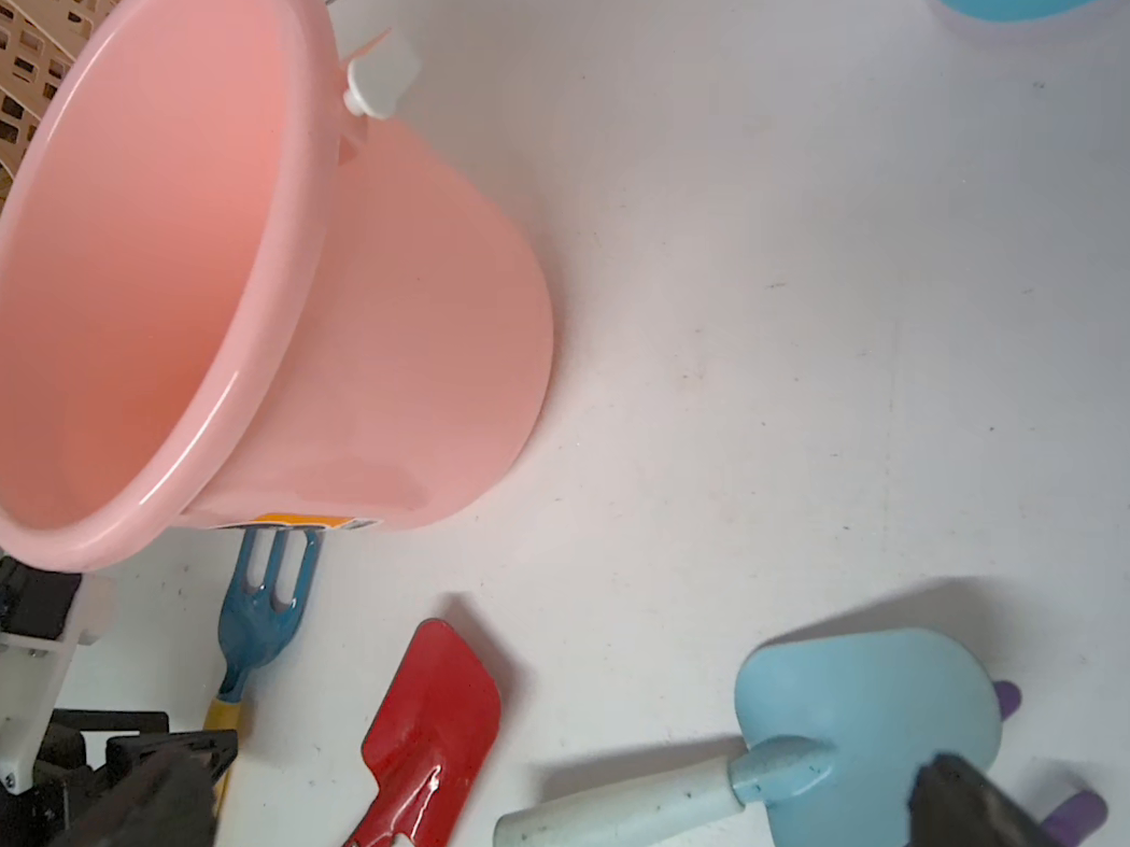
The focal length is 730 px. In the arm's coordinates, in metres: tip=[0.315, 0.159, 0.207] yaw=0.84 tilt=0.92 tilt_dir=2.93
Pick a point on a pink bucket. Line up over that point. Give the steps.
Pink bucket: at (259, 330)
Going straight down, the gripper lands at: (853, 685)
Gap right in the image ≈ -0.110 m
Gap up in the image ≈ 0.088 m
Image right, in the arm's axes = (cos(yaw), sin(yaw)) = (cos(0.84), sin(0.84)) = (0.667, 0.745)
Image up, in the arm's axes = (-sin(yaw), cos(yaw)) = (-0.745, 0.667)
Move = gap right × image right + gap up × image up = -0.110 × (0.667, 0.745) + 0.088 × (-0.745, 0.667) = (-0.139, -0.023) m
Target = tip + move = (0.315, 0.159) + (-0.139, -0.023) = (0.176, 0.136) m
Distance to move = √((-0.139)² + (-0.023)²) = 0.141 m
Lined up before moving (within 0.02 m)? 0.141 ≥ 0.02, so no
